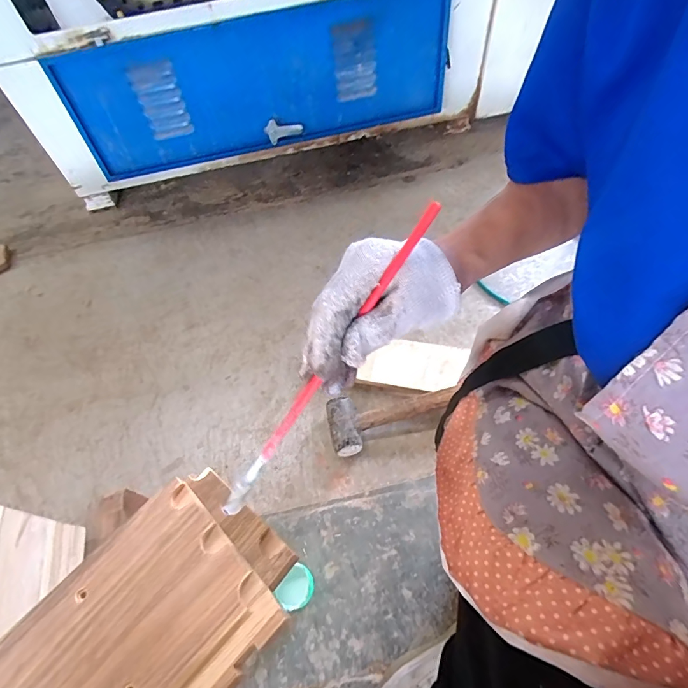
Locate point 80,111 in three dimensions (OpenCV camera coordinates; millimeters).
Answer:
(-652, -572, 977)

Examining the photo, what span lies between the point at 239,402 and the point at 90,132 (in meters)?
0.811

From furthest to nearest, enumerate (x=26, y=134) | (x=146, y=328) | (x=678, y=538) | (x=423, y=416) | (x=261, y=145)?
(x=26, y=134) > (x=261, y=145) > (x=146, y=328) > (x=423, y=416) > (x=678, y=538)

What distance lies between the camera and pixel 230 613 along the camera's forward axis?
0.214 m

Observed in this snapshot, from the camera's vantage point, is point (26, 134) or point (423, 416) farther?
point (26, 134)

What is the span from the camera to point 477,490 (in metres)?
0.327

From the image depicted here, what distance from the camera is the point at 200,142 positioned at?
1.102m

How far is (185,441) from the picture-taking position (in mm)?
761

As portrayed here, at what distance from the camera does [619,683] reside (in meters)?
0.190

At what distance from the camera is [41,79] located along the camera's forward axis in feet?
3.035

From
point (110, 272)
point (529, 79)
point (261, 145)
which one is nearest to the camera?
point (529, 79)

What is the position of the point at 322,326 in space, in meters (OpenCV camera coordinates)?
(-0.014, -0.011, 0.245)

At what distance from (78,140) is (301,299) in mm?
761

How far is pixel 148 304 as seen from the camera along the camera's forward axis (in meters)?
0.979

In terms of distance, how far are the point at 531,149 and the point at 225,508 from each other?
0.368 m

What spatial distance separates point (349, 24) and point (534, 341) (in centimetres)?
103.4

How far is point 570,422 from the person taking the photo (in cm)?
30.8

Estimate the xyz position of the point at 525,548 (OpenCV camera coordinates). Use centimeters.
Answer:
(11.8, 13.4, 25.8)

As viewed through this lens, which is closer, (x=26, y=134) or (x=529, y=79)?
(x=529, y=79)

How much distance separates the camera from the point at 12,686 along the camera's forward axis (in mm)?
206

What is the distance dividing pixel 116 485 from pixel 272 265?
1.973ft

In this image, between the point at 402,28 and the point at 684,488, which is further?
the point at 402,28

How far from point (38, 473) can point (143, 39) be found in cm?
97.1
